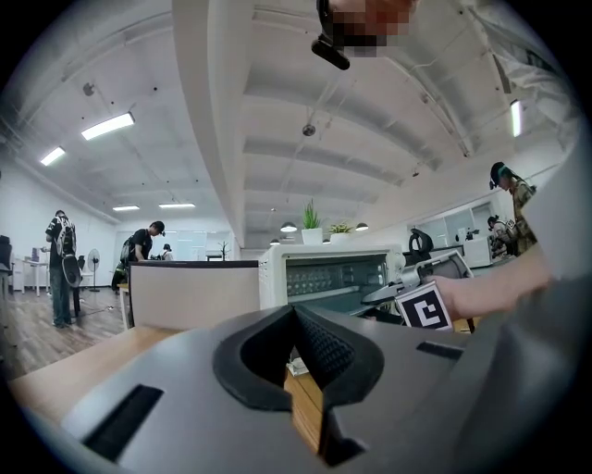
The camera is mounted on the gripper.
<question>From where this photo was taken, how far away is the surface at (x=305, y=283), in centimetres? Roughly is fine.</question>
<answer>Depth: 50 cm.</answer>
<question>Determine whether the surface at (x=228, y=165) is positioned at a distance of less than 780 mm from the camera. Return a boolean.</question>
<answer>false</answer>
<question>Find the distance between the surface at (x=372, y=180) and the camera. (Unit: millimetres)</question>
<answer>It's roughly 4107 mm from the lens.</answer>
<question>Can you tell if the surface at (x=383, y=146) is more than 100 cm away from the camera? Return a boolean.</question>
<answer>true</answer>
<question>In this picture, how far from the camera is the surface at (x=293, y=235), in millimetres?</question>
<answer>6485 mm.</answer>
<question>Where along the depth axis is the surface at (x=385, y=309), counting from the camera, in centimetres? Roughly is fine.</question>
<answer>It's roughly 33 cm from the lens.</answer>
